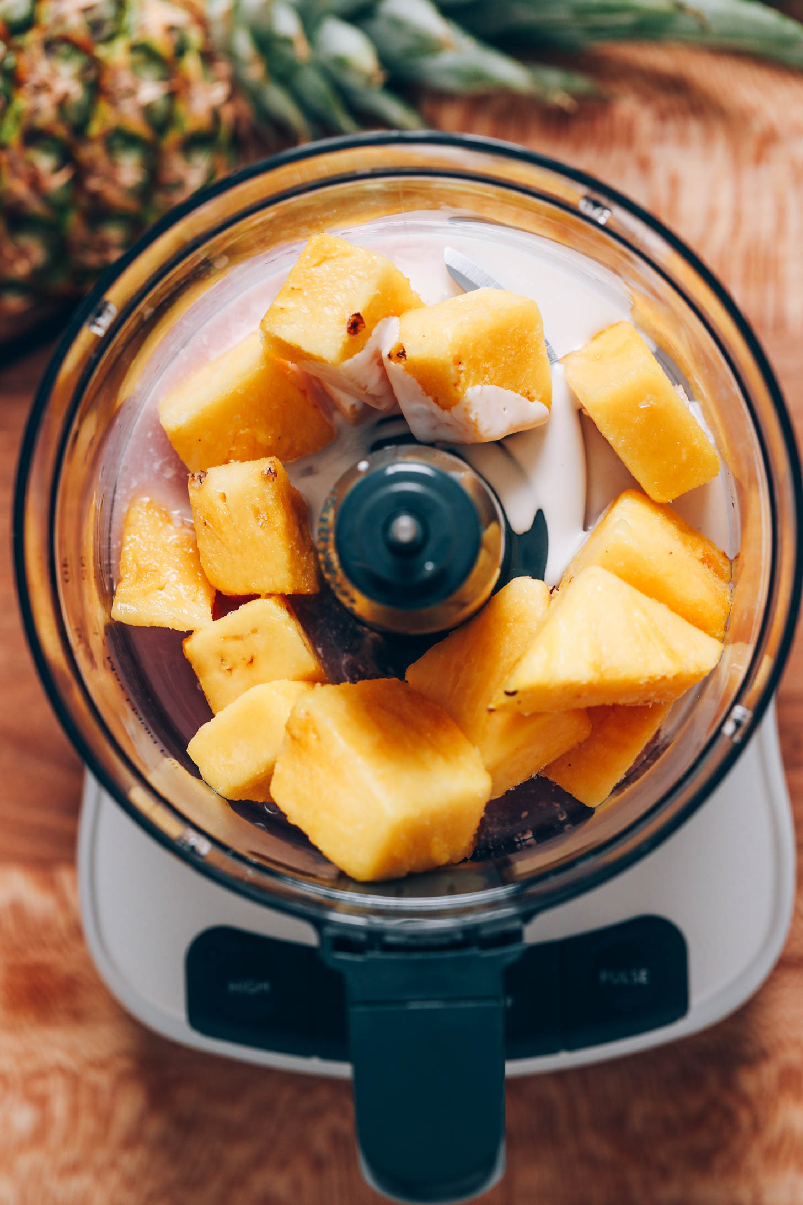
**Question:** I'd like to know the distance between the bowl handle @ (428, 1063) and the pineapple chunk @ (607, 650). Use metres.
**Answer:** 0.094 metres

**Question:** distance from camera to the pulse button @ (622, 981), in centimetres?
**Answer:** 35.2 centimetres

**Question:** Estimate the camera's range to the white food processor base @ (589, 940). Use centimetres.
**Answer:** 35.1 centimetres

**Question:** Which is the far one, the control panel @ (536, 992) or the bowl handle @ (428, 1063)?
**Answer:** the control panel

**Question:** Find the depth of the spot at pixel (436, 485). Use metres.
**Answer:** 0.279 metres

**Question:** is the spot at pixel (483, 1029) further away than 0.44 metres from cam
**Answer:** no

